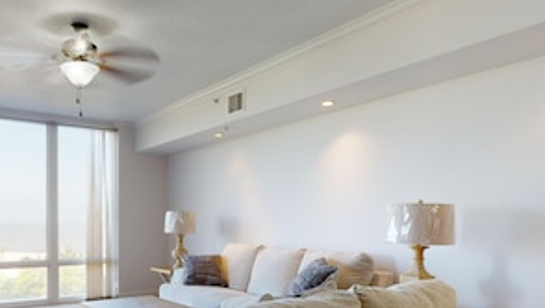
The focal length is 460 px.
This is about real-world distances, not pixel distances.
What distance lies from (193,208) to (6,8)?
13.0 feet

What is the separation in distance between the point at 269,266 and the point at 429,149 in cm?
177

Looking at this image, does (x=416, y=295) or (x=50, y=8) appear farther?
(x=50, y=8)

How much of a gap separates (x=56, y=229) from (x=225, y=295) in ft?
9.42

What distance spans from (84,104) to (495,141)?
4.25 metres

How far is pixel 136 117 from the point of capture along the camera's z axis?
251 inches

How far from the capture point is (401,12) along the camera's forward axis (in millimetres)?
3500

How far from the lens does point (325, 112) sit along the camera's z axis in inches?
187

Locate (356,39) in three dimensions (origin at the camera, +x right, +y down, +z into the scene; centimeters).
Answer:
(55, -79, 376)

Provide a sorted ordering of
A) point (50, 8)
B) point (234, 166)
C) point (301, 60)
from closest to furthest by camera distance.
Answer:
1. point (50, 8)
2. point (301, 60)
3. point (234, 166)

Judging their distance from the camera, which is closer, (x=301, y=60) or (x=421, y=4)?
(x=421, y=4)

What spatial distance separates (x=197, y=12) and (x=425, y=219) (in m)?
2.09

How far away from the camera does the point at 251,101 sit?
4677mm

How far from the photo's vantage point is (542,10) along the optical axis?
2936 mm

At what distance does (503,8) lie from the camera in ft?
10.1

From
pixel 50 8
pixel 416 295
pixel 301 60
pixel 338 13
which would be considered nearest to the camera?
pixel 416 295

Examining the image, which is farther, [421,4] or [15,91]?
[15,91]

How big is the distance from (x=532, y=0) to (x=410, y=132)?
135 cm

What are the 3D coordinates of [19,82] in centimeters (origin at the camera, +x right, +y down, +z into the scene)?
(-261, -74, 447)

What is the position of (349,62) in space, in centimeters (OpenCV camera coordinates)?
(51, -65, 380)

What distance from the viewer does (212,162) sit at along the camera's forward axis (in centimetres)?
620

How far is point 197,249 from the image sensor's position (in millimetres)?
6291

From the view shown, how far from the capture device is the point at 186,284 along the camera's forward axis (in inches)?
196
